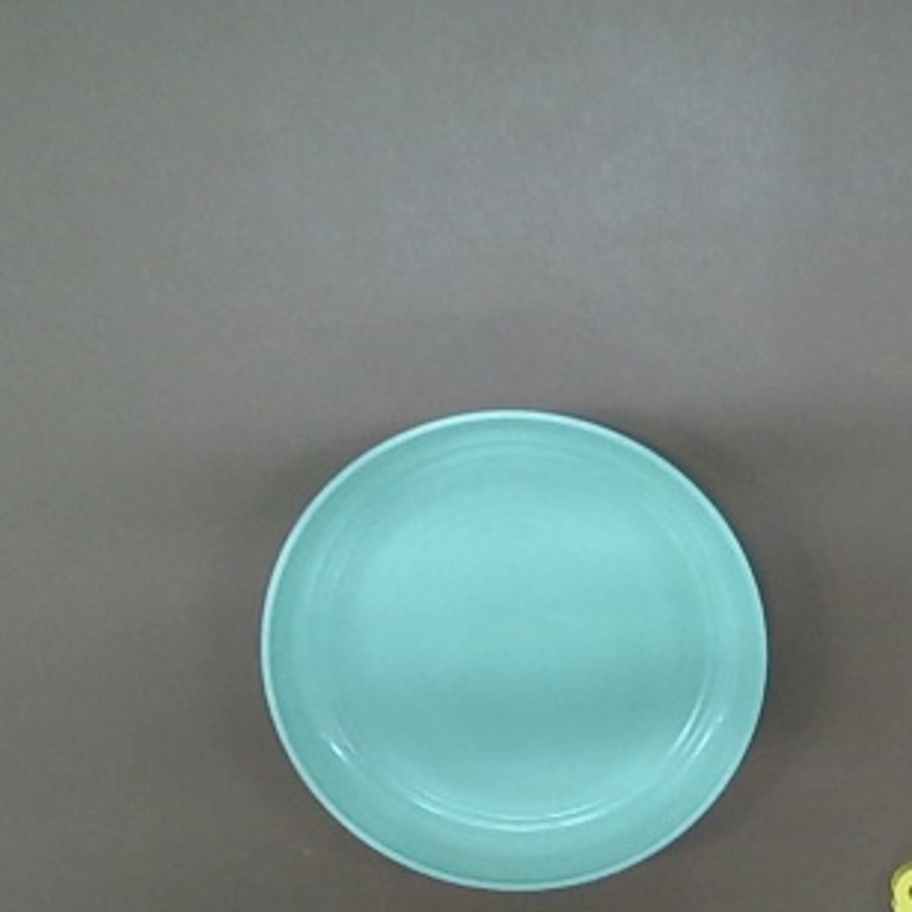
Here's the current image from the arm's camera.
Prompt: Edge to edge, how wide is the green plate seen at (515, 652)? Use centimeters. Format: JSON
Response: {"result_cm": 19.7}

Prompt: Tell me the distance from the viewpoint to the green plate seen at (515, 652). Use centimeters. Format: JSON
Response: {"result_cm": 47.5}

